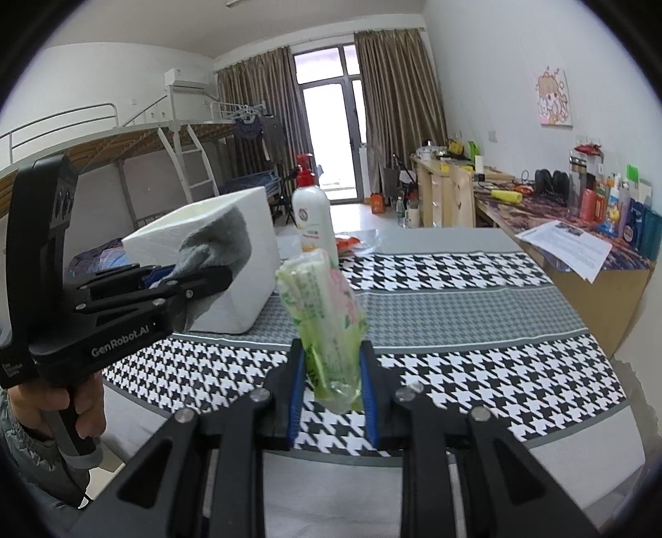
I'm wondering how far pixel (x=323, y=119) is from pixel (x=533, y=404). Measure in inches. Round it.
About 158 in
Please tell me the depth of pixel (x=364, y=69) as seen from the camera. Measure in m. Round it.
About 2.58 m
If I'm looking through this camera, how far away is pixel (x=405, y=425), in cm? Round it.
About 7 cm
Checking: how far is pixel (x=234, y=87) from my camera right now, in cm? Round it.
About 295 cm
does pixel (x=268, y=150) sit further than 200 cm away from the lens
Yes
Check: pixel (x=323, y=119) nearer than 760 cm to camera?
Yes
